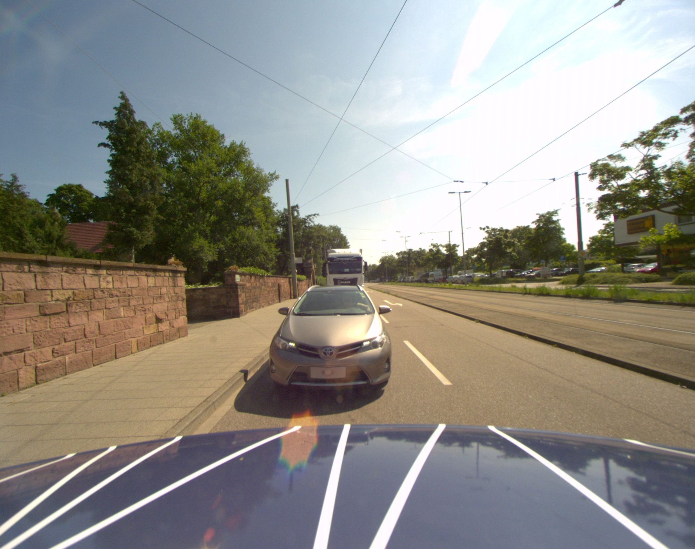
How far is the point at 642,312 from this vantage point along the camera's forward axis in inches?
378

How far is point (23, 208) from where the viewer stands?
2597cm

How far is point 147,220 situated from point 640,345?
18.6m

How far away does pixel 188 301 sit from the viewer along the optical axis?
12.8 meters

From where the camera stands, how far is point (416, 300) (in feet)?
63.9

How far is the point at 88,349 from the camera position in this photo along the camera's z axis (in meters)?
4.98

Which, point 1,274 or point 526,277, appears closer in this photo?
point 1,274

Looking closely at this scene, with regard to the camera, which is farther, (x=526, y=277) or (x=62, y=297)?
(x=526, y=277)

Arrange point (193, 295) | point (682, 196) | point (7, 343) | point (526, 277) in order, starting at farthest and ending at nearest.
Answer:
1. point (526, 277)
2. point (682, 196)
3. point (193, 295)
4. point (7, 343)

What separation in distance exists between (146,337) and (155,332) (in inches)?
12.9

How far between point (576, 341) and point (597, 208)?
21148mm

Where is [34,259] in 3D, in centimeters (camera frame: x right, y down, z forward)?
(-2016, -92, 1812)

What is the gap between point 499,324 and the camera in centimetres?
907

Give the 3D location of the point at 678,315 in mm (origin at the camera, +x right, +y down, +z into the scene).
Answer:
(10376, 1299, 8732)

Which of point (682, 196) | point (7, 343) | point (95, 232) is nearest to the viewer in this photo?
point (7, 343)

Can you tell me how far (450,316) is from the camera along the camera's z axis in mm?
11763

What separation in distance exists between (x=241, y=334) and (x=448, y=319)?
25.6 ft

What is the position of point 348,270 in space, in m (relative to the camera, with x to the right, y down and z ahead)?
(0.05, -0.28, 20.49)

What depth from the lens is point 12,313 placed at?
3898 mm

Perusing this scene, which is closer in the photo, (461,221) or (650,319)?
(650,319)

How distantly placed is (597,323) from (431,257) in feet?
223

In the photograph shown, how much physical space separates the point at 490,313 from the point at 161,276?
11.7 metres

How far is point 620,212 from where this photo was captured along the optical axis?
20.9 metres
